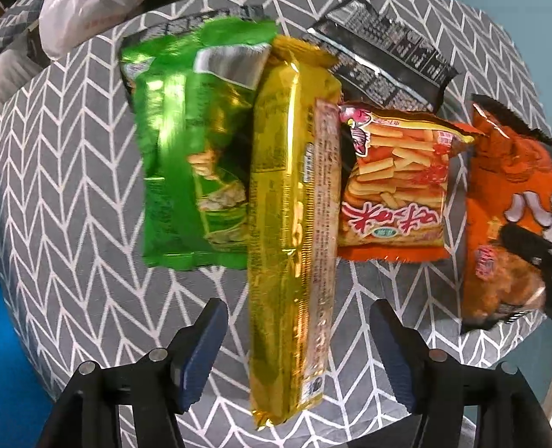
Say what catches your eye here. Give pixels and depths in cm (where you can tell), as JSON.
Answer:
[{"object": "gold packet", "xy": [292, 237], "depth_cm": 10.6}, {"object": "black packet", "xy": [389, 61], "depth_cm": 12.2}, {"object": "herringbone tabletop", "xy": [62, 185]}, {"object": "green bag", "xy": [187, 151], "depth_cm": 9.9}]

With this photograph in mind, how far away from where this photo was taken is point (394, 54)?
121 mm

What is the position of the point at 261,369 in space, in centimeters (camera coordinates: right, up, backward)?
(-0.8, -7.2, -11.7)

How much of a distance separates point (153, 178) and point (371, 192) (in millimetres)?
99

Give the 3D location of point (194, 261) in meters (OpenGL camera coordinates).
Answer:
(-0.046, -0.021, -0.144)

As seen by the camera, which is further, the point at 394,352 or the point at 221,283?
the point at 221,283

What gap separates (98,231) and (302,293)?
14.0 centimetres

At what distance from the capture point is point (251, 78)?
107mm

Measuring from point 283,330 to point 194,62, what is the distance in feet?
0.40

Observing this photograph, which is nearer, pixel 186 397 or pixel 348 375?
pixel 186 397

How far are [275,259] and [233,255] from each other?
0.04 meters

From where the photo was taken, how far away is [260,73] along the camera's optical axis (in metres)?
0.11

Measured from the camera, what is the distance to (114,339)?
0.486 feet

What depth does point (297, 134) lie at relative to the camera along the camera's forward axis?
0.10m

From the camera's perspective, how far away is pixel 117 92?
0.15m

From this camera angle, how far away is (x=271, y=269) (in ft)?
0.36

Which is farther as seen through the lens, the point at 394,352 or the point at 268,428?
the point at 268,428

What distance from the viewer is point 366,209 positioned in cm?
12.2
